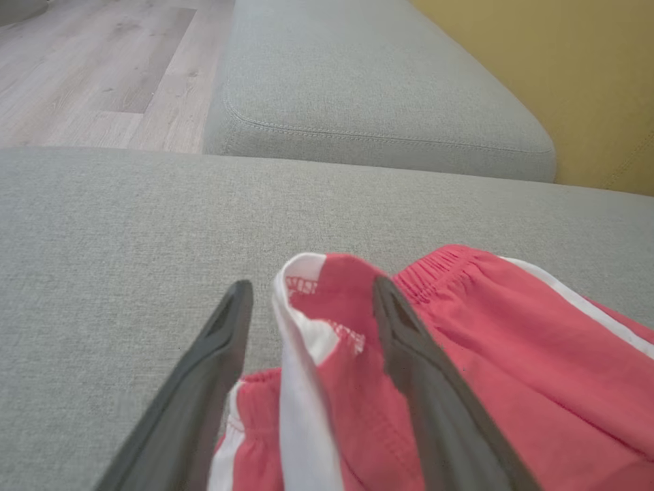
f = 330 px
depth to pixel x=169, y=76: 122.9 cm
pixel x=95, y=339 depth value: 16.6 cm
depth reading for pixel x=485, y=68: 73.2 cm
